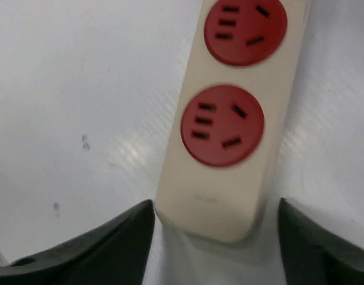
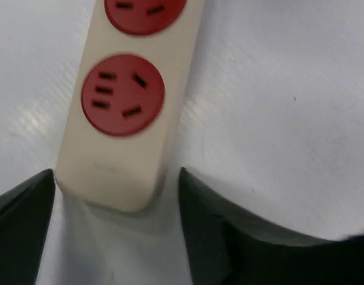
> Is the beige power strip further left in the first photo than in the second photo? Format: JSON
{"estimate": "no"}
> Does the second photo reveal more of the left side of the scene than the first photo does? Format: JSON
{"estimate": "no"}
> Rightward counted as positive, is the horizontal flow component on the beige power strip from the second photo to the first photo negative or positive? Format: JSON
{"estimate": "positive"}
